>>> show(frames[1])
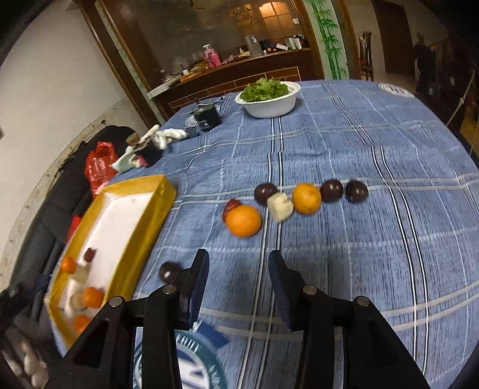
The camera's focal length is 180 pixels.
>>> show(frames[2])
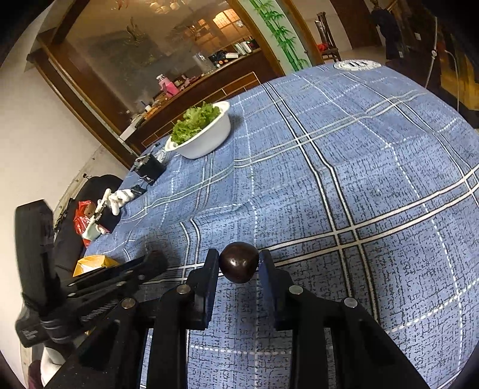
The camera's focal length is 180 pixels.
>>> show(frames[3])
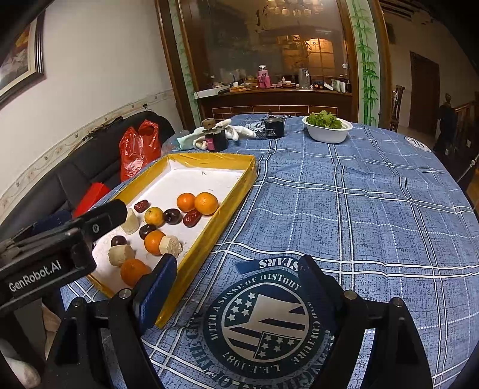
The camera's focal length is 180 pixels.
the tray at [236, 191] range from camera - 27.2 centimetres
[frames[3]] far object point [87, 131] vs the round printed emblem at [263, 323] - point [87, 131]
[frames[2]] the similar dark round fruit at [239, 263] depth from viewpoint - 11.7 centimetres
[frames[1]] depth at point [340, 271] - 13.7 centimetres
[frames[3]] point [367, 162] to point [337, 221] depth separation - 11.1 centimetres
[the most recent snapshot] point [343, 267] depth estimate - 18.1 centimetres
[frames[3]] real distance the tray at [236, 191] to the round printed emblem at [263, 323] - 18.3 centimetres
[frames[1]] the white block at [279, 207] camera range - 18.2 centimetres
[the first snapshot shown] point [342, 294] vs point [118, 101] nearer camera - point [342, 294]
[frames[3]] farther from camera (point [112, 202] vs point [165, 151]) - point [165, 151]
